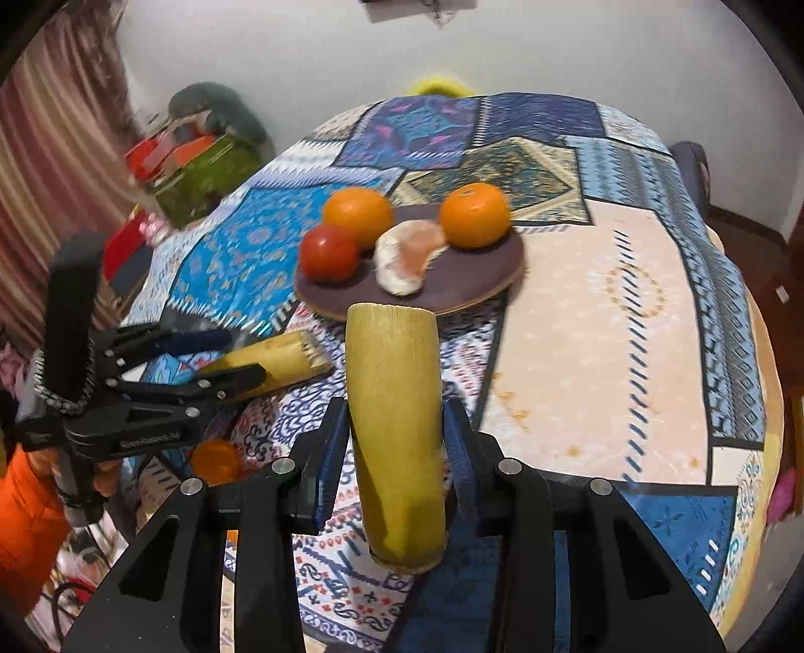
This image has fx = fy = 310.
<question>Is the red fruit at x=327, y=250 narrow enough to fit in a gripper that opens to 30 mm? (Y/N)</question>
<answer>N</answer>
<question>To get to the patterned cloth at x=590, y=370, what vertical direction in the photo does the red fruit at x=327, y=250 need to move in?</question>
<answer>down</answer>
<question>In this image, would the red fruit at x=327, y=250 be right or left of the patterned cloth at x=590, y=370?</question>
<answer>left</answer>
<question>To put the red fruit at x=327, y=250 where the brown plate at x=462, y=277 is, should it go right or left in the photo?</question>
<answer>right</answer>
